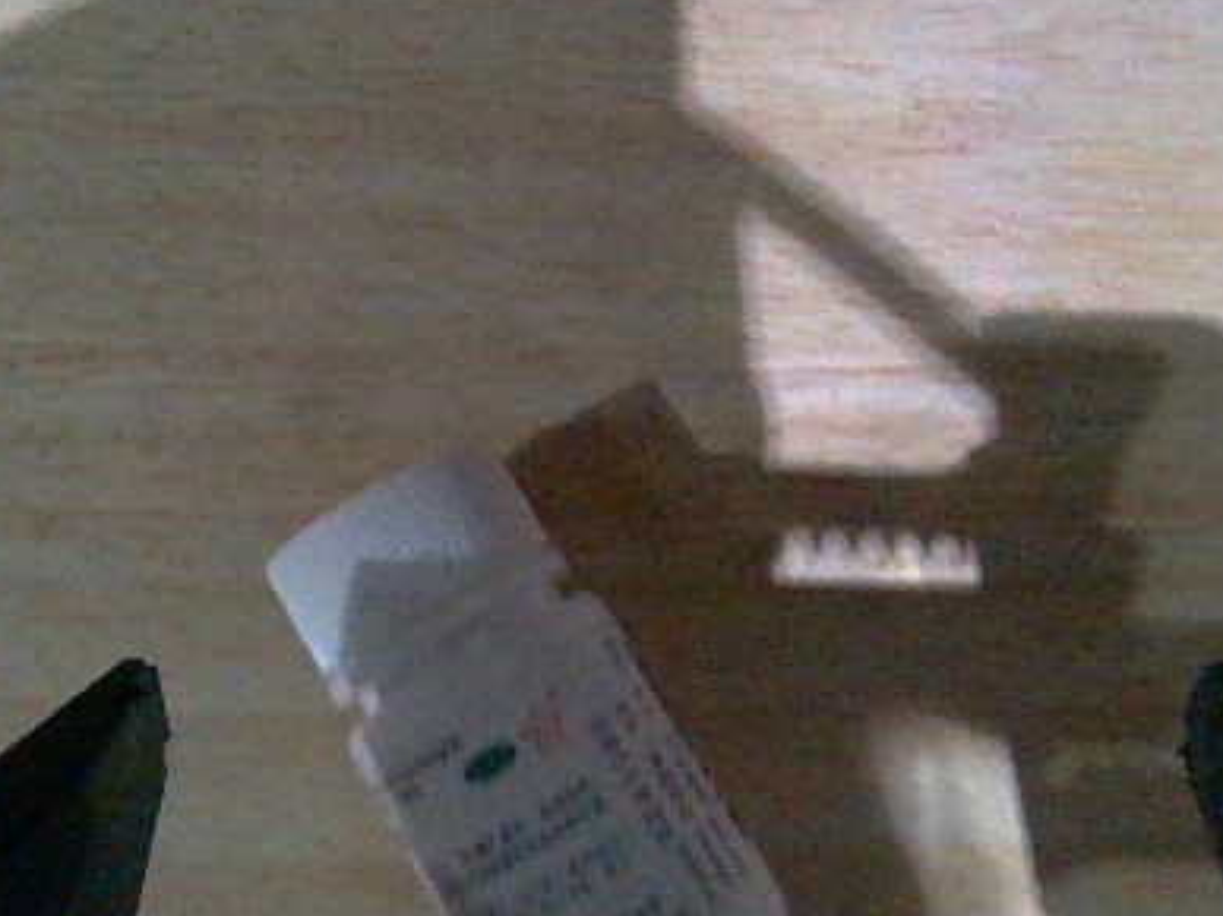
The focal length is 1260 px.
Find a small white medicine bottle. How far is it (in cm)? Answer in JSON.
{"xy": [523, 762], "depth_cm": 10.7}
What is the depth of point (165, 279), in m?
0.148
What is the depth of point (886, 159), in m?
0.142
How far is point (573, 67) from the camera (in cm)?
14.8
